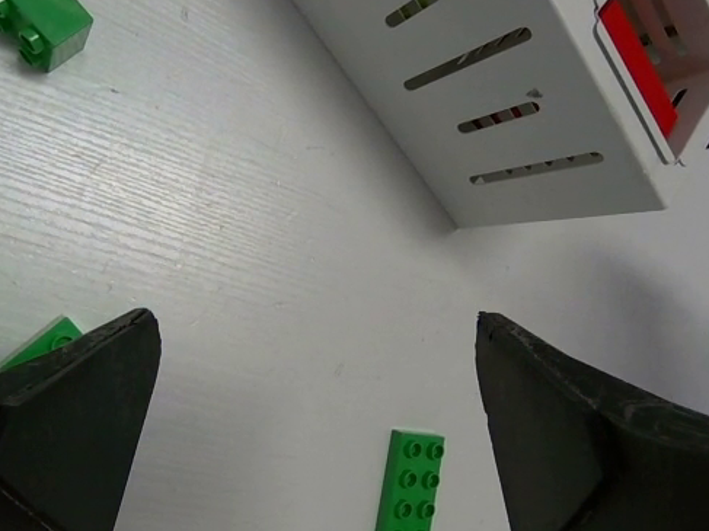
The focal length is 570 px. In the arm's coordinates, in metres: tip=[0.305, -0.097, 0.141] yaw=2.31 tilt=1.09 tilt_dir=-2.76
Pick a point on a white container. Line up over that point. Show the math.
White container: pixel (454, 10)
Where the gripper would land: (167, 319)
Offset right in the image ≈ 0.085 m
Offset up in the image ≈ 0.127 m
Image right, in the arm's axes = (cos(yaw), sin(yaw)) = (cos(2.31), sin(2.31)) = (-0.674, 0.739)
Image up, in the arm's axes = (-sin(yaw), cos(yaw)) = (-0.739, -0.674)
Move = offset right × image right + offset up × image up = 0.085 × (-0.674, 0.739) + 0.127 × (-0.739, -0.674) = (-0.151, -0.023) m
Target = tip + move = (0.305, -0.097) + (-0.151, -0.023) = (0.154, -0.120) m
Distance to move = √((-0.151)² + (-0.023)²) = 0.153 m
Lined up before moving (within 0.02 m)? 0.153 ≥ 0.02, so no
